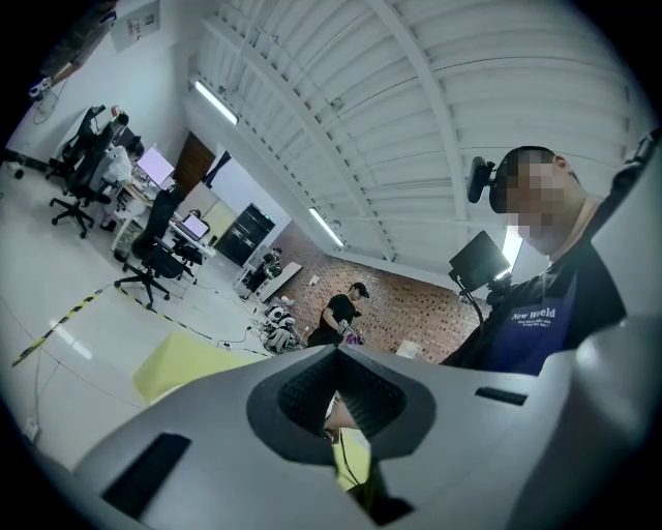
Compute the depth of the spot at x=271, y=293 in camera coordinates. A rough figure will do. 482 cm
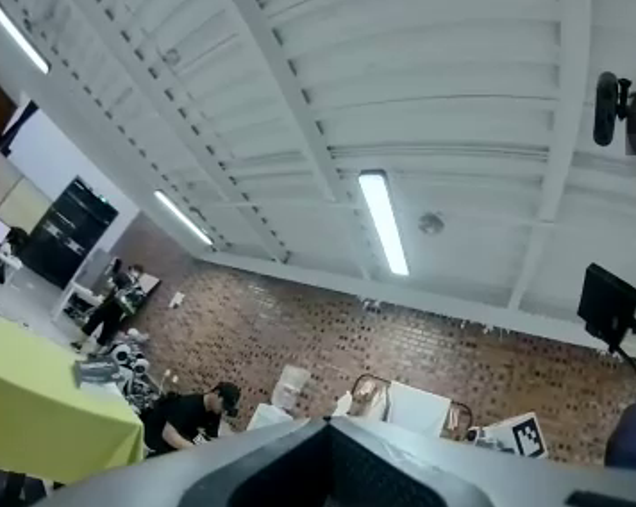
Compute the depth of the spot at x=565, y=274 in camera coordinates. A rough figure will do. 200 cm
